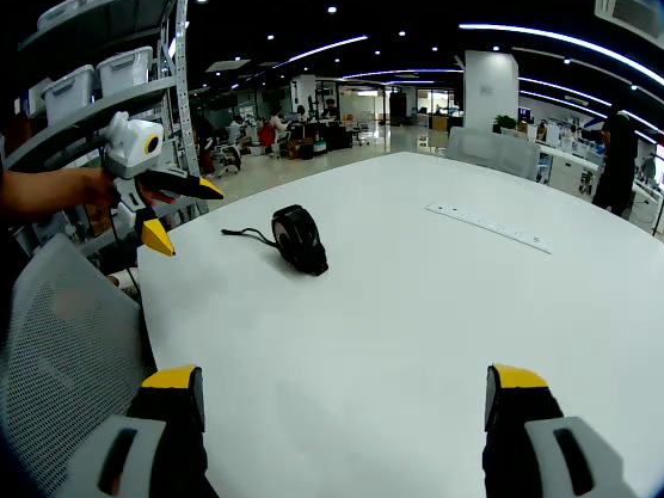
Given 50 centimeters, is the tape measure at pixel column 301, row 239 nearer the camera than that? -> yep
I'm checking: point column 418, row 168 further than 200 centimeters from the camera? -> nope
what depth is point column 460, row 296 at
A rough figure will do. -> approximately 30 centimeters
distance camera point column 287, row 135
A rough figure will do. -> approximately 495 centimeters
Range to point column 388, row 196? A rough figure will do. -> approximately 62 centimeters
Give me the range from the camera to point column 264, row 374. A rough figure will do. -> approximately 23 centimeters
How far does the camera sit from point column 407, row 177? A rough figure will do. -> approximately 77 centimeters
